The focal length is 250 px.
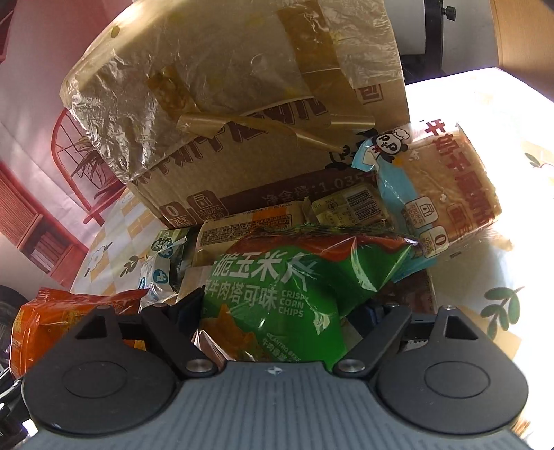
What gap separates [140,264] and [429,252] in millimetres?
325

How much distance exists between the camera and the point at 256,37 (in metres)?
0.134

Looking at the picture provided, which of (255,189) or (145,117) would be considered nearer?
(145,117)

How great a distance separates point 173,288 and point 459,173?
0.244 metres

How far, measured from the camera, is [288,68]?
0.488 ft

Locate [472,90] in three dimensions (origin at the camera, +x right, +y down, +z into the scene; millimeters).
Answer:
(305, -213, 267)

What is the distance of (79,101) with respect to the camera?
0.547 feet

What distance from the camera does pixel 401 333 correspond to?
0.074m

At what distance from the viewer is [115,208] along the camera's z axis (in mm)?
505

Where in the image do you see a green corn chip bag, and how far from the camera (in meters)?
(287,287), 0.095 meters

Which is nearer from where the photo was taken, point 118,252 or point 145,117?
point 145,117

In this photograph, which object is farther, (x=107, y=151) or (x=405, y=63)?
(x=405, y=63)

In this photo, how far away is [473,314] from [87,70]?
0.341 meters

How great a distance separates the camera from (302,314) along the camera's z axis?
3.56 inches

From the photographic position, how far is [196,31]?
129mm

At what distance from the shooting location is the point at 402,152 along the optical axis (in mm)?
148

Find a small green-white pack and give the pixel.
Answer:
[163, 253]

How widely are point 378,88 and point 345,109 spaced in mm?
30

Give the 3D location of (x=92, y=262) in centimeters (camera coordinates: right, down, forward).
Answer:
(-33.5, 6.3, 38.6)

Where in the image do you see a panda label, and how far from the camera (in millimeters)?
(391, 143), 153 millimeters
